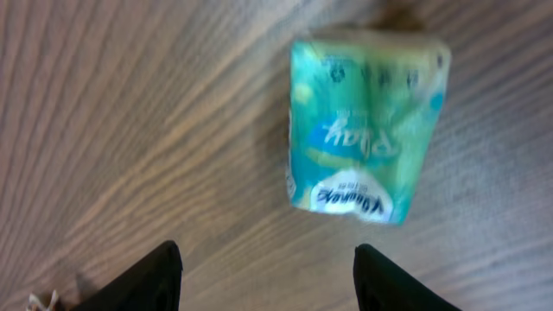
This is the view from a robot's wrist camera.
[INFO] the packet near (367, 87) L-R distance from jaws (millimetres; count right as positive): 32
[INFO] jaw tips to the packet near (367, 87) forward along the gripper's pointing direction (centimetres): 2.6
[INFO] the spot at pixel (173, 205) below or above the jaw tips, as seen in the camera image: above
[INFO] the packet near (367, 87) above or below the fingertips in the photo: above
